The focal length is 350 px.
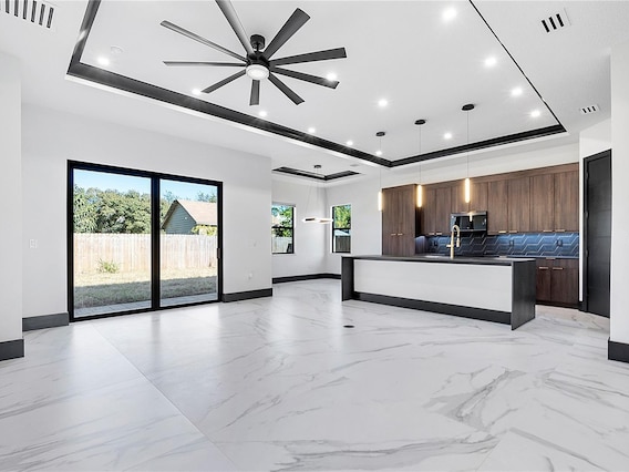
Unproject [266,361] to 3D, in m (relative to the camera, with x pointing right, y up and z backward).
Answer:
(-0.47, -1.22, -3.35)

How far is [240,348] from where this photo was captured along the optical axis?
3775 mm

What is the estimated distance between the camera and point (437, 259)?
17.8ft

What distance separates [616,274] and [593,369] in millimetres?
980

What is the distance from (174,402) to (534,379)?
9.54 feet

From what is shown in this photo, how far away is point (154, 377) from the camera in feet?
9.86

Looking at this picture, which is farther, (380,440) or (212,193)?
(212,193)

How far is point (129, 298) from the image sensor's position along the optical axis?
18.6 feet

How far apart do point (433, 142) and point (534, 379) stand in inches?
196

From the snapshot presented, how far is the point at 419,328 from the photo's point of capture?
4562 mm

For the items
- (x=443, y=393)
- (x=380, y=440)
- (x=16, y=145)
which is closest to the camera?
(x=380, y=440)

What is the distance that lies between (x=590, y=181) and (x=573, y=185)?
0.76 meters

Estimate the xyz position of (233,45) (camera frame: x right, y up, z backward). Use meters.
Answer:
(-0.83, 1.94, -3.53)

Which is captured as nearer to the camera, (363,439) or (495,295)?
(363,439)

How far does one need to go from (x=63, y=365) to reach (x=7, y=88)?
2.79 m

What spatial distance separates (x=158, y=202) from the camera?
19.5ft

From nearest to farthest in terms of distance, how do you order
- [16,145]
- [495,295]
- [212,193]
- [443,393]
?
[443,393] → [16,145] → [495,295] → [212,193]

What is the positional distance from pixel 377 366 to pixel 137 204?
15.3 ft

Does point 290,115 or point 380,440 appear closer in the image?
point 380,440

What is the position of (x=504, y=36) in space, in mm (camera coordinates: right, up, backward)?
(1769, 1861, -3213)

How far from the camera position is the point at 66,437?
6.89 ft

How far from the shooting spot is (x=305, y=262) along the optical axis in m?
10.5

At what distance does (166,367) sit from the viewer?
10.6 feet
